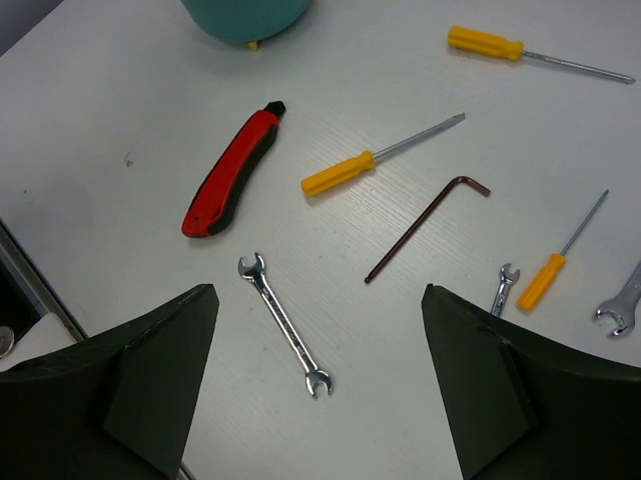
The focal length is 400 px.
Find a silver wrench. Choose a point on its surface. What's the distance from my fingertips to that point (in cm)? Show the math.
Where the fingertips would meet: pixel (317, 293), depth ≈ 14.9 cm
Silver wrench: pixel (285, 325), depth ≈ 32.3 cm
Forward = object depth - fingertip depth = 32.3 - 14.9 = 17.4 cm
Right of the fingertips ≈ -2.5 cm
Down from the fingertips ≈ 5.1 cm
Straight-line distance = √(forward² + right² + down²) = √(17.4² + (-2.5)² + 5.1²) = 18.3 cm
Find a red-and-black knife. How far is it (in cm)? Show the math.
Pixel: (230, 172)
Opposite edges: (217, 160), (250, 177)
Apparent size = √((250 - 217)² + (177 - 160)²) = 37 px
Actual size ≈ 3.4 cm
Depth = focal length × actual size / apparent size = 400 × 3.4 / 37 = 36.8 cm
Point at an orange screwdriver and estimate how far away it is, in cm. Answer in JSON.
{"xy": [346, 171], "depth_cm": 34.1}
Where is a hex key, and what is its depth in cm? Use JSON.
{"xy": [414, 227], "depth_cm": 32.7}
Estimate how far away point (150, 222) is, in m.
0.381
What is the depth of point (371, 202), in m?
0.344
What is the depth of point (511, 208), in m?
0.319
